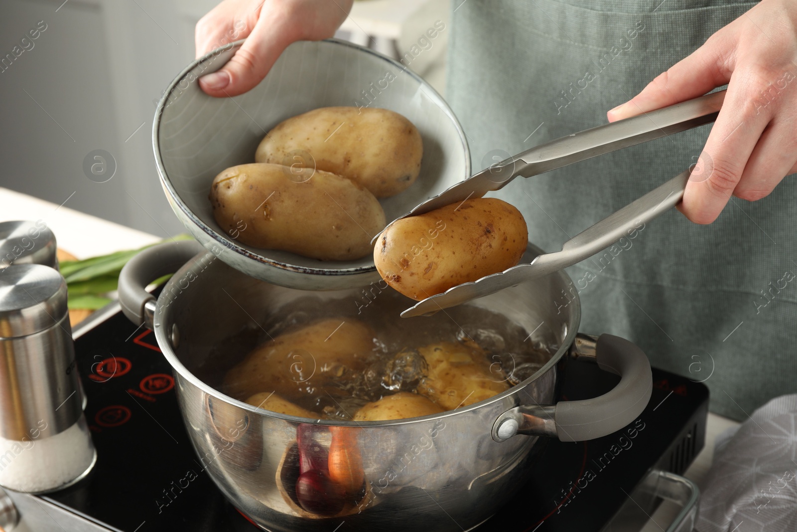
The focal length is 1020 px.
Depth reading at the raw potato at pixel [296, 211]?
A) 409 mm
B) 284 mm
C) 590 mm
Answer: C
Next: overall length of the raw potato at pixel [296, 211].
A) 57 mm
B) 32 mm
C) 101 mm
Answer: C
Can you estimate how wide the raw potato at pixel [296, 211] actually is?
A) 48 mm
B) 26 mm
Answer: A
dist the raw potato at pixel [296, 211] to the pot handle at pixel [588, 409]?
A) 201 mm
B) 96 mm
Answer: A
